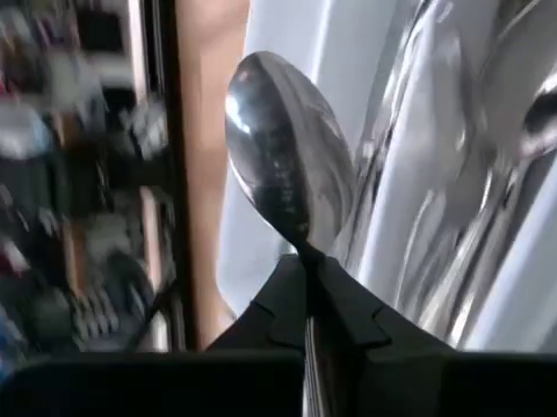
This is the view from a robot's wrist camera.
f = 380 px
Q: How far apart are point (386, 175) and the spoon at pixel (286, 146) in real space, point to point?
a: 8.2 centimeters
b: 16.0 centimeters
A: a
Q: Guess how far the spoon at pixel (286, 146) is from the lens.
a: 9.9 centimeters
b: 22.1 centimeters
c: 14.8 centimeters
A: a
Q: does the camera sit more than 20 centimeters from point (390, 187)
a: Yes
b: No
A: b
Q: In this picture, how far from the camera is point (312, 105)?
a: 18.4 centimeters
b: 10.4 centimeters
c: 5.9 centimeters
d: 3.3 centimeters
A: b
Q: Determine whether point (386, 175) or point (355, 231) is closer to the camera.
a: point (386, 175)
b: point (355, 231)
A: a
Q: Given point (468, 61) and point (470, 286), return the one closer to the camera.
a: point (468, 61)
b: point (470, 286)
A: a
